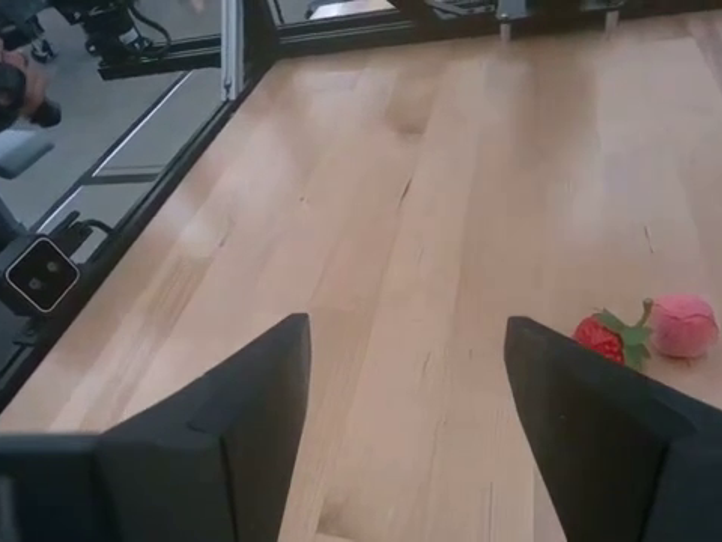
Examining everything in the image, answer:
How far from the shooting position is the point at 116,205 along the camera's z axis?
46.1cm

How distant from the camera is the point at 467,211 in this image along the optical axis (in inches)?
14.29

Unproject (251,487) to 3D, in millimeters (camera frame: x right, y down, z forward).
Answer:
(-16, 31, 70)

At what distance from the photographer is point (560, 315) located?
282 mm

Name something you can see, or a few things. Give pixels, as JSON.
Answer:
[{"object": "strawberry", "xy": [600, 337]}]

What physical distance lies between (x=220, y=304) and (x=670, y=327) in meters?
0.277

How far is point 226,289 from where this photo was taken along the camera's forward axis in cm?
35.9

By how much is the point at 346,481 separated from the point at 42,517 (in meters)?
0.224

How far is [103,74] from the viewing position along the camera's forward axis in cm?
74.1

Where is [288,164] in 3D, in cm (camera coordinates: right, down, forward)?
(-6.9, -10.1, 46.5)

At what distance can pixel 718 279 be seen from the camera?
277 millimetres

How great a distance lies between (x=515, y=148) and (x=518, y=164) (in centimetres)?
2.4

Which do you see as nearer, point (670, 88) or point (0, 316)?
point (670, 88)

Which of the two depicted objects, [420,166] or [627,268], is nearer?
[627,268]

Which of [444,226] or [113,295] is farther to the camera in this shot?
[113,295]

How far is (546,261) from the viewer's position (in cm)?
31.4

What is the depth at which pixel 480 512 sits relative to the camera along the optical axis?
218mm

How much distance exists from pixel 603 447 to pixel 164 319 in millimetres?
331
